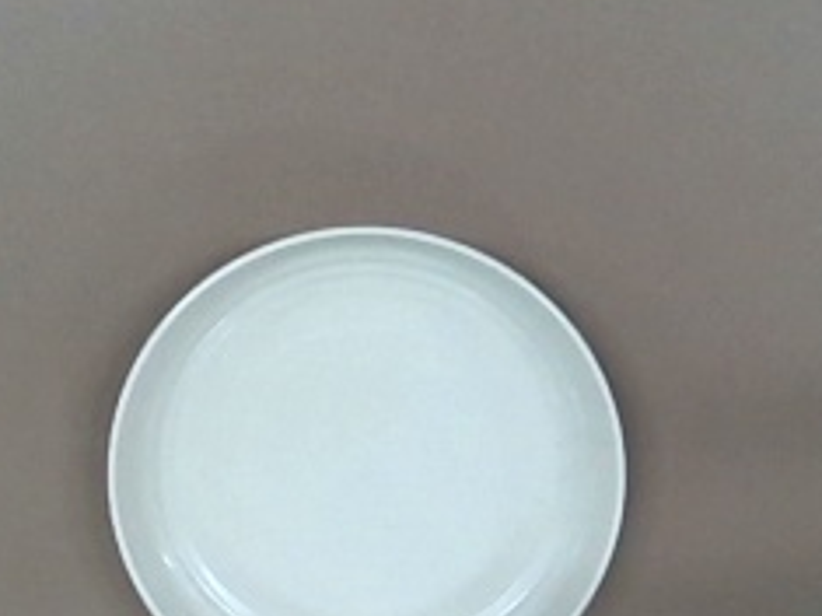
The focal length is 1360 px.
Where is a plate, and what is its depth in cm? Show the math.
Position in the image: (365, 432)
Edges: (110, 476), (624, 476)
Apparent size = 624 - 110 = 514 px
True size ≈ 19.8 cm
Distance from the camera = focal length × true size / apparent size = 1360 × 19.8 / 514 = 52.4 cm
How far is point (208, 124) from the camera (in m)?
0.51
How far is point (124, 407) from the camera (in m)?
0.51
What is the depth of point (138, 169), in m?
0.51
